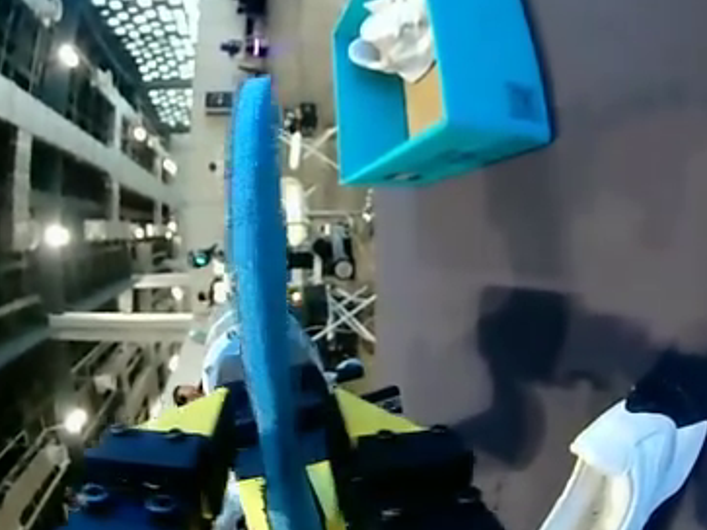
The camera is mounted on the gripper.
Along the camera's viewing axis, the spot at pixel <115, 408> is 6.35 m out.
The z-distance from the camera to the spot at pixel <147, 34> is 5.86 m.
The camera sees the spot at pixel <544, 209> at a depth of 0.43 m.
